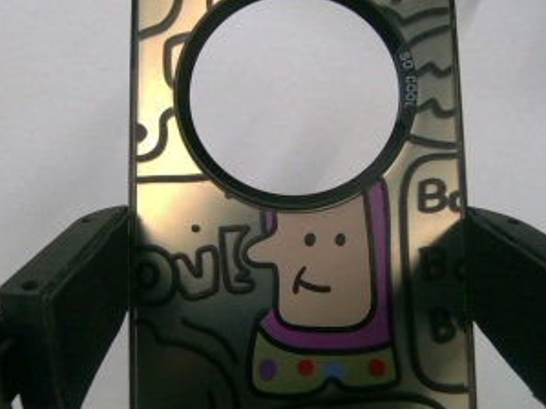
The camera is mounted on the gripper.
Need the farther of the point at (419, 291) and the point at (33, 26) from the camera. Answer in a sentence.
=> The point at (33, 26) is the farther one.
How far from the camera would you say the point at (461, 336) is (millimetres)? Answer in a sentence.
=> It's roughly 86 mm from the lens.
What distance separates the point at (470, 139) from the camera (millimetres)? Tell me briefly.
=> 235 mm from the camera.
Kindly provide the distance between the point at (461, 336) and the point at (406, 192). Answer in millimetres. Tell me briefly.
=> Around 33 mm, point to point.
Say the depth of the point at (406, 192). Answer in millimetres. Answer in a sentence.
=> I'd say 87 mm.
